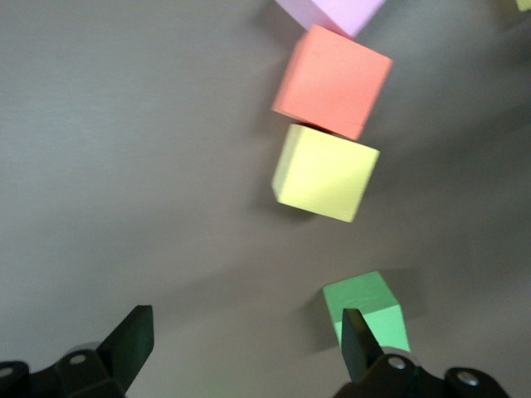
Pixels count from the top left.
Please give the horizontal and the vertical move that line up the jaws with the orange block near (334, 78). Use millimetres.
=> Shift 57 millimetres to the right and 144 millimetres up.
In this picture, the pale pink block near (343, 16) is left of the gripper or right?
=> Right.
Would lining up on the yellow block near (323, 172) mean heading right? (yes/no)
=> yes
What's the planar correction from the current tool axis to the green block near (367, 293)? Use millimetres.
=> To line the gripper up with the green block near (367, 293) in its own frame, it should move 106 millimetres to the right and 38 millimetres down.
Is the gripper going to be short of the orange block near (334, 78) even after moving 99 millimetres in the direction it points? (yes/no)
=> no
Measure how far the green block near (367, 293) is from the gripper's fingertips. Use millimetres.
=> Around 180 millimetres, I'd say.
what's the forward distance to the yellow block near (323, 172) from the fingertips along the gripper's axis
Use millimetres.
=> I'd say 85 millimetres.
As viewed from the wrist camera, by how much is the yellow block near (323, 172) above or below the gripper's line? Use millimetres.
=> Estimate: 78 millimetres up.
